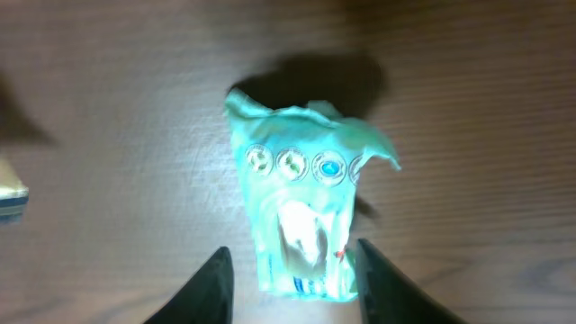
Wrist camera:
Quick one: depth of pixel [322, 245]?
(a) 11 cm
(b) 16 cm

(a) 11 cm

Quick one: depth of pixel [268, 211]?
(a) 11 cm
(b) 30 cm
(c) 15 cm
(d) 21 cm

(a) 11 cm

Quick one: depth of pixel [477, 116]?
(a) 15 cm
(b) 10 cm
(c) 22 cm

(a) 15 cm

